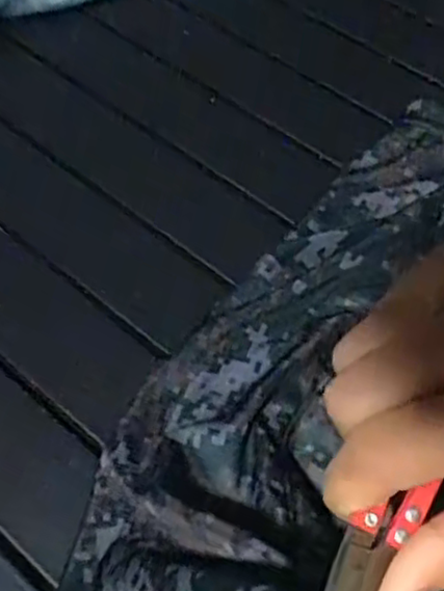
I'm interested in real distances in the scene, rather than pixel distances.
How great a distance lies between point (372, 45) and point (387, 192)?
155 mm

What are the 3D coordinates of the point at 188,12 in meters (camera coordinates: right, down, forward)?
(-0.025, -0.212, 0.552)

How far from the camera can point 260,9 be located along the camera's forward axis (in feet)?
1.827

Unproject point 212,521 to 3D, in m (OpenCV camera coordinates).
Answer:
(-0.003, 0.084, 0.263)

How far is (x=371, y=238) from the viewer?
39.3 centimetres

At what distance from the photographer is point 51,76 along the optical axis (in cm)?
49.5

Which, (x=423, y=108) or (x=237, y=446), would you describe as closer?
(x=237, y=446)

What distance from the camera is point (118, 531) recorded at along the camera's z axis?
308mm

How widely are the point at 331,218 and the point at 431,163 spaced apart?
0.075 meters

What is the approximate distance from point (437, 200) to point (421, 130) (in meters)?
0.058

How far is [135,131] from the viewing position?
0.475 metres

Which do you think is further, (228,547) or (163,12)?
(163,12)

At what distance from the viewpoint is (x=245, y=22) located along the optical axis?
0.550 metres

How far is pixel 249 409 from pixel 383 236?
0.135 m

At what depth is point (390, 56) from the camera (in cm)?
52.5

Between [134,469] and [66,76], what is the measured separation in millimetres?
300

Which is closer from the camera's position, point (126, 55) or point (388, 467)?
point (388, 467)

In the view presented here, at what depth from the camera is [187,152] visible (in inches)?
18.10

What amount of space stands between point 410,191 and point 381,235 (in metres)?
0.053

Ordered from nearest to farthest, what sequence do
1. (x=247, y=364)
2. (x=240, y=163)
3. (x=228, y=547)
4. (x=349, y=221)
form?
(x=228, y=547), (x=247, y=364), (x=349, y=221), (x=240, y=163)

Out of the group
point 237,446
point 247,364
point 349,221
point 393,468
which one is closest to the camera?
point 393,468

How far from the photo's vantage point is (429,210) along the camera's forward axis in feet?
1.354

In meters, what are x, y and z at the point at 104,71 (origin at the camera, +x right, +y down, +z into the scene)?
(-0.081, -0.155, 0.506)
